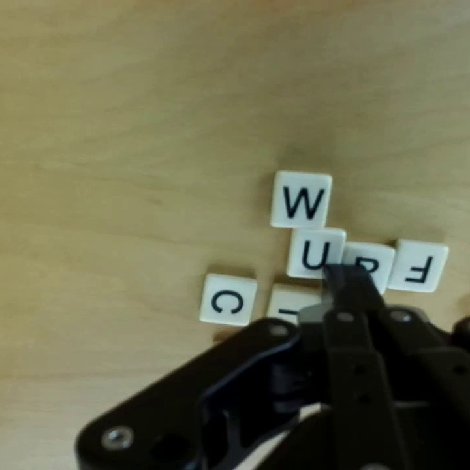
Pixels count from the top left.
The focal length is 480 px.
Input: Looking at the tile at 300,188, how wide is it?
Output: That'd be about 1.8 cm.
